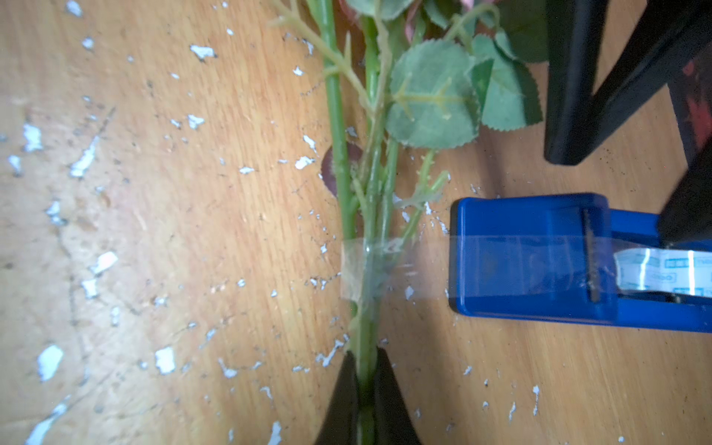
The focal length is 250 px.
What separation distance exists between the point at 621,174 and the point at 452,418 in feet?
0.930

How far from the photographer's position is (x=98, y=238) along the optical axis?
85 mm

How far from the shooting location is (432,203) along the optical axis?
0.145 m

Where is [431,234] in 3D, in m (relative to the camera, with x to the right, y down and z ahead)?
(0.042, 0.007, 0.142)

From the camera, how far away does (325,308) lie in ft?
0.372

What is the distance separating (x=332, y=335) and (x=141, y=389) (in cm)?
6.9

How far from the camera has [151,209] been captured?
92 mm

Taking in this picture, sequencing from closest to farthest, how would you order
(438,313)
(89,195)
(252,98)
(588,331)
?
(89,195), (252,98), (438,313), (588,331)

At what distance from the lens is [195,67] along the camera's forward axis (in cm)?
10.4

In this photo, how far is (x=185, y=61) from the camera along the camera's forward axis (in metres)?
0.102

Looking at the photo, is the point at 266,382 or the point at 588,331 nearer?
the point at 266,382

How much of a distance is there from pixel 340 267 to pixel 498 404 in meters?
0.126

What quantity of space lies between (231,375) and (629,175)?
38.1 cm

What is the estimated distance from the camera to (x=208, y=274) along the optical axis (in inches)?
3.82

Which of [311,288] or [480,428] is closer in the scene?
[311,288]

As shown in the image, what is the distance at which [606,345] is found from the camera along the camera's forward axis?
204 mm

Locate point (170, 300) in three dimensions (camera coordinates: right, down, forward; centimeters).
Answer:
(-6.9, 2.7, 9.1)
